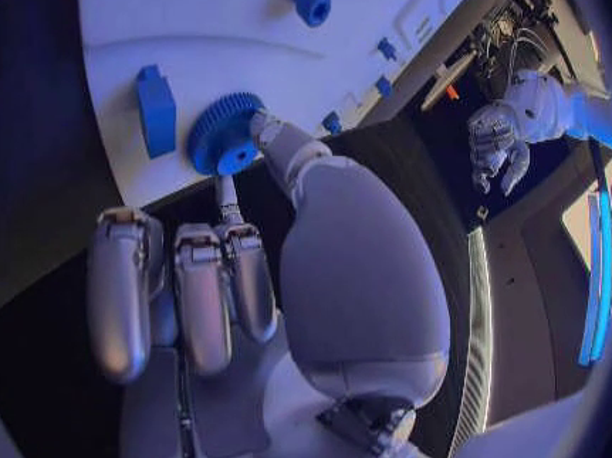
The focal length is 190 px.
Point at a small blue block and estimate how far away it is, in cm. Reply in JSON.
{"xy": [156, 111], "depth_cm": 5.4}
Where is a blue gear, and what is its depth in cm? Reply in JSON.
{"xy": [223, 133], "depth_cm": 11.1}
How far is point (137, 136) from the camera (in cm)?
8.0
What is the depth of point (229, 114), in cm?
10.2
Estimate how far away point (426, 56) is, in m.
0.274
